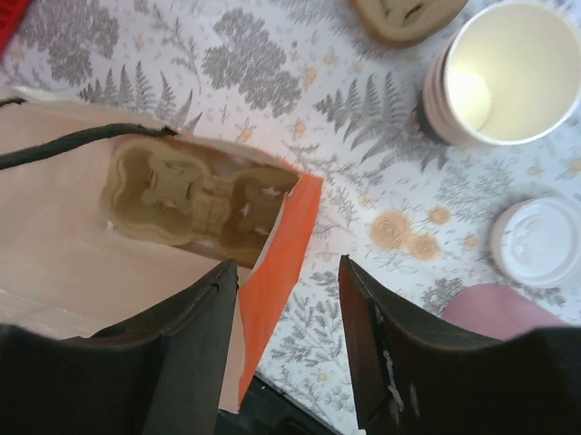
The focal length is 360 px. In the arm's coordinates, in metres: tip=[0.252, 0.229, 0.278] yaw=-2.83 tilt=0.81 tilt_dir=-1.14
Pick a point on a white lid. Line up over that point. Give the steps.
White lid: pixel (536, 237)
Going straight down, the gripper lands at: (319, 221)
Error right in the image ≈ 0.223 m
Error up in the image ≈ -0.014 m
Image right, in the arm's axes = (cos(yaw), sin(yaw)) = (cos(-2.83), sin(-2.83)) = (-0.952, -0.307)
Image up, in the arm's axes = (-sin(yaw), cos(yaw)) = (0.307, -0.952)
Move = error right × image right + error up × image up = 0.223 × (-0.952, -0.307) + (-0.014) × (0.307, -0.952) = (-0.217, -0.055) m
Target = tip + move = (0.252, 0.229) + (-0.217, -0.055) = (0.035, 0.174) m
Length of the move = √((-0.217)² + (-0.055)²) = 0.224 m
Lined up already (within 0.02 m)? 0.224 ≥ 0.02, so no
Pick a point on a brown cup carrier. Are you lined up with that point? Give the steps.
Brown cup carrier: pixel (398, 23)
Going straight down, the gripper lands at: (319, 221)
Error right in the image ≈ 0.078 m
Error up in the image ≈ 0.197 m
Image right, in the arm's axes = (cos(yaw), sin(yaw)) = (cos(-2.83), sin(-2.83)) = (-0.952, -0.307)
Image up, in the arm's axes = (-sin(yaw), cos(yaw)) = (0.307, -0.952)
Move = error right × image right + error up × image up = 0.078 × (-0.952, -0.307) + 0.197 × (0.307, -0.952) = (-0.014, -0.211) m
Target = tip + move = (0.252, 0.229) + (-0.014, -0.211) = (0.238, 0.018) m
Length of the move = √((-0.014)² + (-0.211)²) = 0.211 m
Lined up (within 0.02 m)? 0.211 ≥ 0.02, so no
